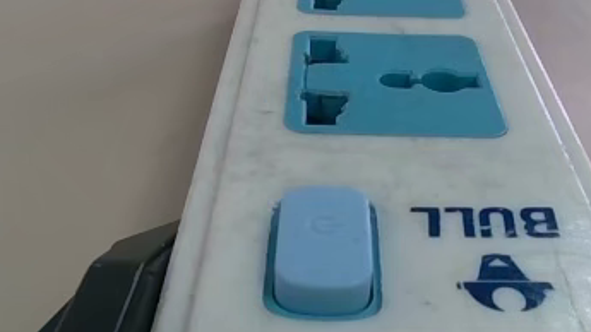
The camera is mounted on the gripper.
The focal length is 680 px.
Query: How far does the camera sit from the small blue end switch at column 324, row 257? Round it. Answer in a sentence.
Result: The camera is 3 inches from the small blue end switch at column 324, row 257.
